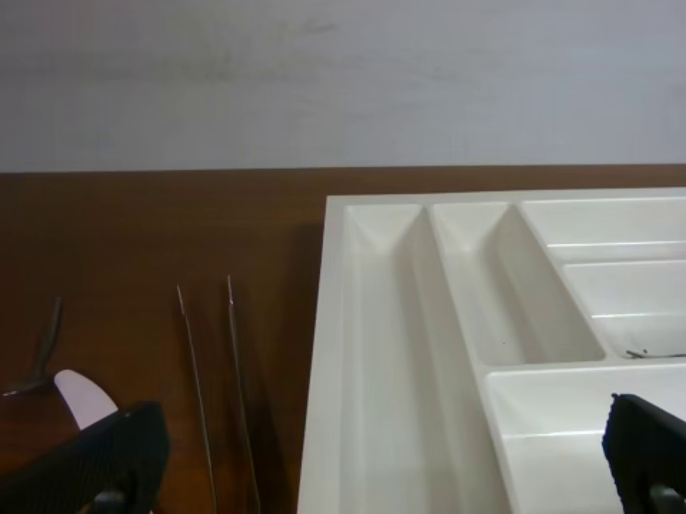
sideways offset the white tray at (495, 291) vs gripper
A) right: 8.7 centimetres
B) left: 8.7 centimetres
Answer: A
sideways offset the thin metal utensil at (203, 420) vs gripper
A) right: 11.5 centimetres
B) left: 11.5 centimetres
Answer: B
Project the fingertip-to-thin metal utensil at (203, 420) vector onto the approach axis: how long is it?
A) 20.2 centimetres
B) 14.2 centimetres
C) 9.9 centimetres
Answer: B
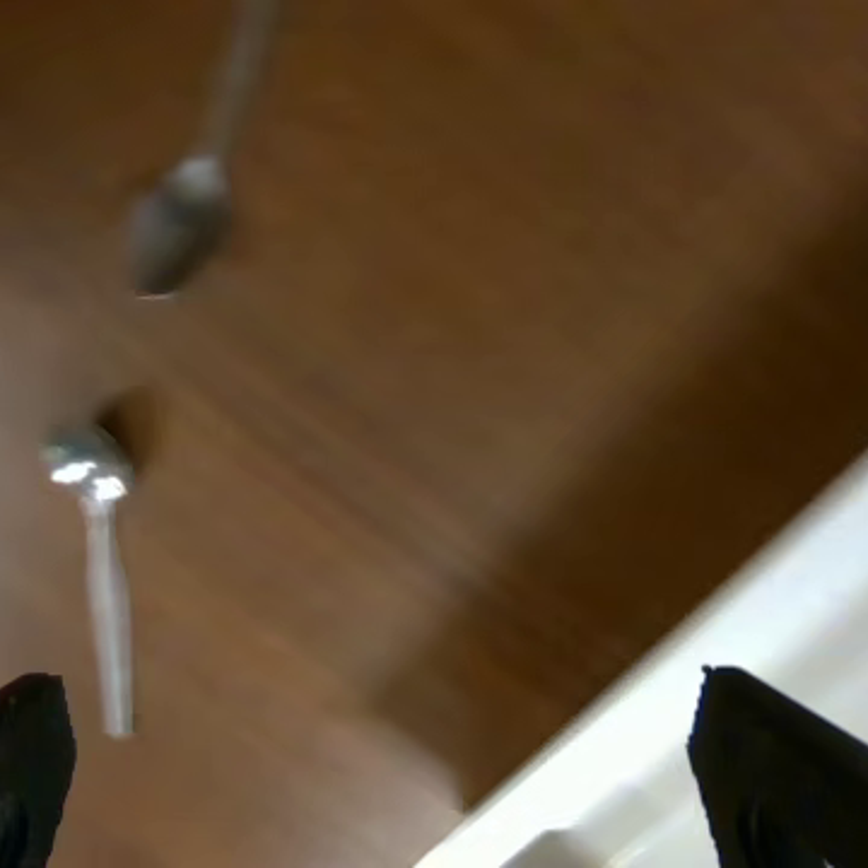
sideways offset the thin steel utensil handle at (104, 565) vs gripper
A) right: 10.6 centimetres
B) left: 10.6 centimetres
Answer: B
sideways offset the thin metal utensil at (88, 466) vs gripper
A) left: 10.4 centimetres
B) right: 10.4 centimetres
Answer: A
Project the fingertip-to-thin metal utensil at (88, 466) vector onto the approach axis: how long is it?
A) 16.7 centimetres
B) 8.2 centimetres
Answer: A
